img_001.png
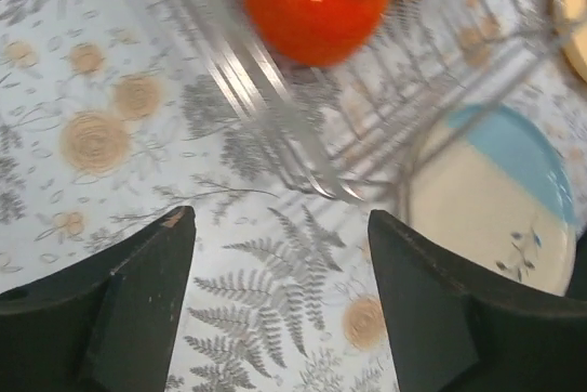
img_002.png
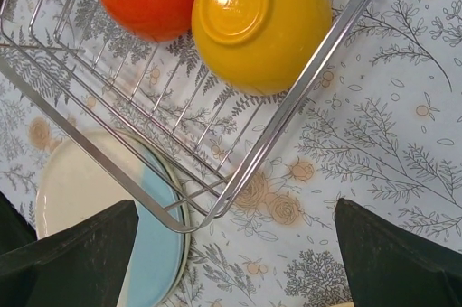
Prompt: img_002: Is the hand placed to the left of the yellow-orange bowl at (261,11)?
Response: Yes

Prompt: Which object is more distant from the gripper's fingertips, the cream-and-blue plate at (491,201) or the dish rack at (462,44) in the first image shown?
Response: The dish rack

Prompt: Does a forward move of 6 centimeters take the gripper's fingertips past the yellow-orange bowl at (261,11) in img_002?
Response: No

